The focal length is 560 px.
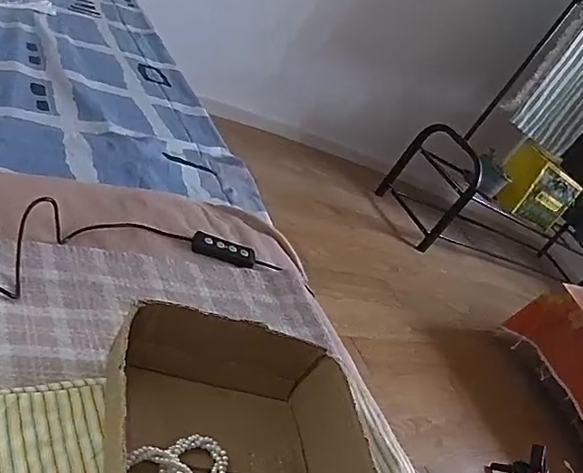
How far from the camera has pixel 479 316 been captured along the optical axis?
176.5 cm

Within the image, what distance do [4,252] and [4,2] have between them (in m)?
0.737

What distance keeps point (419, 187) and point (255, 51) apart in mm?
993

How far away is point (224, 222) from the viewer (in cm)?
63.9

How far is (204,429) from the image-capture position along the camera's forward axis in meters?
0.374

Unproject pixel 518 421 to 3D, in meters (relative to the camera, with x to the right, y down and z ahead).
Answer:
(0.630, 0.478, 1.376)

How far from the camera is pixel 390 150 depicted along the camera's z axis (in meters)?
2.283

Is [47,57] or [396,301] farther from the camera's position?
[396,301]

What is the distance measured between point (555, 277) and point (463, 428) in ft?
6.465

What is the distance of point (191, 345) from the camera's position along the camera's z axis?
391mm

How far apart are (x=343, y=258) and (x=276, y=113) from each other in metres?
0.689

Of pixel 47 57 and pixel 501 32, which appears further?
pixel 501 32

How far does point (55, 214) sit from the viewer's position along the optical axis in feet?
1.566

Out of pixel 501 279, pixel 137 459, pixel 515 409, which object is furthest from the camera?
pixel 501 279

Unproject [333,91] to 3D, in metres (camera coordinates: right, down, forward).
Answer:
(0.155, -0.531, 1.978)

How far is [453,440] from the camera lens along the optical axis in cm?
113.7

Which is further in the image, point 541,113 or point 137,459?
point 541,113

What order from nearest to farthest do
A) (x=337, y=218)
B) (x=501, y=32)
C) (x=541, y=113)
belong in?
1. (x=337, y=218)
2. (x=541, y=113)
3. (x=501, y=32)

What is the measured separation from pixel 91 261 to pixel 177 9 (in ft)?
4.270

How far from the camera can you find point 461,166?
1946 millimetres

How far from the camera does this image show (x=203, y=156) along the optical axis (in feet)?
2.581

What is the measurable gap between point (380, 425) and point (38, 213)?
0.368m

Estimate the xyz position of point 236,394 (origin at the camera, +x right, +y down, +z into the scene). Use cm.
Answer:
(-4.3, 12.2, 42.0)
